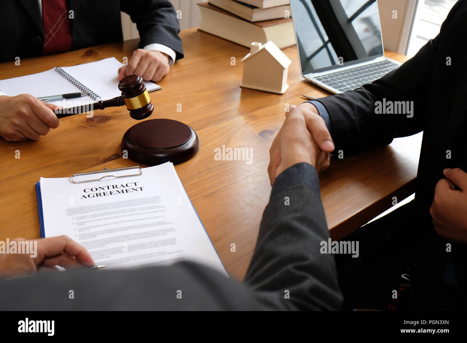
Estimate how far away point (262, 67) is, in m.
1.252
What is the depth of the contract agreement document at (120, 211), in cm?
70.2
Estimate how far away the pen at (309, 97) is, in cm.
123.6
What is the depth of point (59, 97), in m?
1.108
